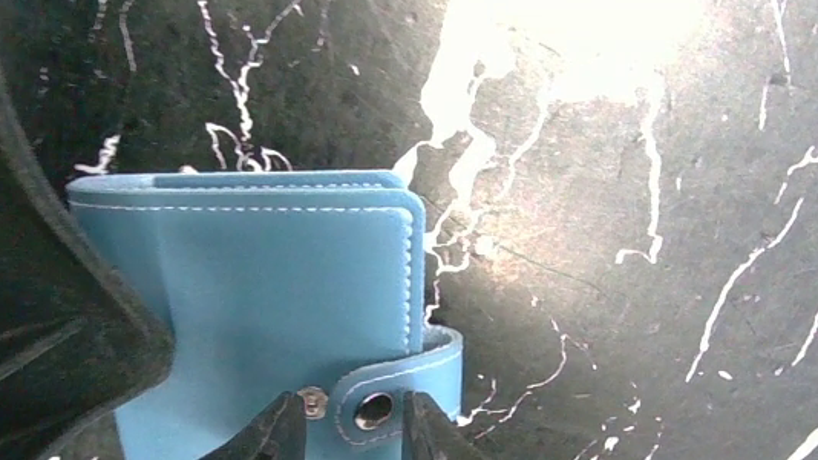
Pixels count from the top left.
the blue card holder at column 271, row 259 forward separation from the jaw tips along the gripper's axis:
2.2 cm
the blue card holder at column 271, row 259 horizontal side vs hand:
Left
